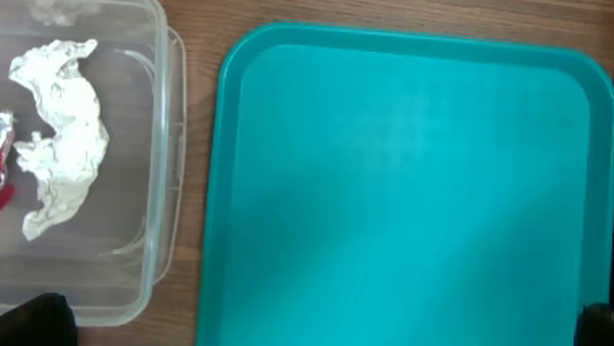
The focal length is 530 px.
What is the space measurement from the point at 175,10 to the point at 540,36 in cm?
28.4

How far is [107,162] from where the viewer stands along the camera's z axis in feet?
1.268

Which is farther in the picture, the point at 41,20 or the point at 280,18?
the point at 280,18

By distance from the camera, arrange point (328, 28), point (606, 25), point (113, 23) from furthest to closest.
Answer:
1. point (606, 25)
2. point (328, 28)
3. point (113, 23)

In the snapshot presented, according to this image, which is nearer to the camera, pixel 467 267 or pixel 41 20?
pixel 41 20

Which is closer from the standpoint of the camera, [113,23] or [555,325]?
[113,23]

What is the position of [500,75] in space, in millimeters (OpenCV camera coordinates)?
(150, -76, 397)

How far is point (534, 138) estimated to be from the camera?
0.401 meters

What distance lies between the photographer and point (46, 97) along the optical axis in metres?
0.355

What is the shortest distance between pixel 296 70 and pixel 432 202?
0.472 ft

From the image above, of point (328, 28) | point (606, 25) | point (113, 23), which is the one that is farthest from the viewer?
point (606, 25)

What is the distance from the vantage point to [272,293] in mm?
397

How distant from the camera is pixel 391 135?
397mm

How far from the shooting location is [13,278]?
0.387 m

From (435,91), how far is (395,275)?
143 mm

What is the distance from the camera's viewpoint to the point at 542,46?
1.317 ft

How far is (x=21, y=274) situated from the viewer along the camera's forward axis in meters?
0.387

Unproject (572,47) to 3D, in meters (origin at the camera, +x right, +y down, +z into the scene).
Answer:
(0.212, -0.100, 0.403)

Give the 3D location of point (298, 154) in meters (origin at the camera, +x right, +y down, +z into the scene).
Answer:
(-0.006, -0.014, 0.394)

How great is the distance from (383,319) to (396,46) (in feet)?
0.676

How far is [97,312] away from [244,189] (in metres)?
0.134

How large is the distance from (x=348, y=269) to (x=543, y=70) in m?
0.216

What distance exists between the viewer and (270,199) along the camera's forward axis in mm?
395
